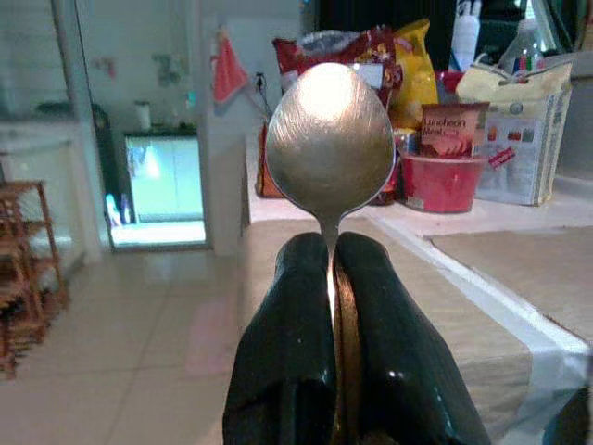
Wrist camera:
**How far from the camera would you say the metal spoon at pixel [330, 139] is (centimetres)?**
12.3 centimetres

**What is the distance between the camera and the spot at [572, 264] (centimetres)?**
38.5 centimetres

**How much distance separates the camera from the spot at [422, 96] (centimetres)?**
64.3 centimetres

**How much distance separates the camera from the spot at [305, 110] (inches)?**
5.0 inches

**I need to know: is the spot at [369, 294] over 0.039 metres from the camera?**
yes

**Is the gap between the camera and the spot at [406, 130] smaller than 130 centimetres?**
yes

